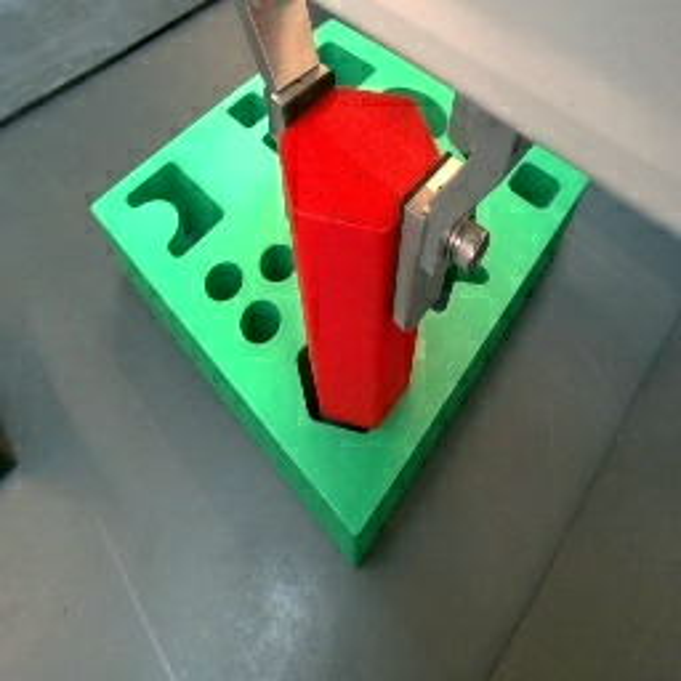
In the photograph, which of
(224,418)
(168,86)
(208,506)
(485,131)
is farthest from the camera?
(168,86)

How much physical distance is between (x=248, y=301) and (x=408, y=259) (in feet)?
0.431

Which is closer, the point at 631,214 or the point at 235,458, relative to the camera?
the point at 235,458

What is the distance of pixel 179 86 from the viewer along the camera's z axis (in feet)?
1.334

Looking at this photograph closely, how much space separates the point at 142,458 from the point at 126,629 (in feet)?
0.225

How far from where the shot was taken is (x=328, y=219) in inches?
4.40

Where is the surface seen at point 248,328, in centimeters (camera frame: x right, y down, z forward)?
(-4.7, -0.5, 23.3)

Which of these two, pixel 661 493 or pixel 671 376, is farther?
pixel 671 376

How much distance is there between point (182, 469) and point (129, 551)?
4.1 cm

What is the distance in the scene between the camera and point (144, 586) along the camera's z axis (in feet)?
0.706

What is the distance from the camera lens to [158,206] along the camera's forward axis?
0.863ft

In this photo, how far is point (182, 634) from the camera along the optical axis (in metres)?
0.205

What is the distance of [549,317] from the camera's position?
0.913 ft

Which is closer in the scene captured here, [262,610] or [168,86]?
[262,610]

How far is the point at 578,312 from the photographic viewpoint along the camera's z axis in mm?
279

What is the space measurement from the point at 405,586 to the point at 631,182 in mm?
186

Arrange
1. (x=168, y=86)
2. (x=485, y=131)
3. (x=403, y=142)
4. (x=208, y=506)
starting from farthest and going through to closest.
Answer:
1. (x=168, y=86)
2. (x=208, y=506)
3. (x=403, y=142)
4. (x=485, y=131)

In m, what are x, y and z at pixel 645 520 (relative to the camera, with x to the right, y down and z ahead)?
(0.156, 0.067, 0.205)

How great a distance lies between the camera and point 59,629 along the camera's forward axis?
0.683 ft

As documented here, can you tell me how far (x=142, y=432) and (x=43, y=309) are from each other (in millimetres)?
116

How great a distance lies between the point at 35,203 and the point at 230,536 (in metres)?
0.278

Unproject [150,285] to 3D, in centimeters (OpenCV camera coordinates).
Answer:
(-10.7, -2.4, 24.3)

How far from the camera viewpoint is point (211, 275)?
0.790 ft
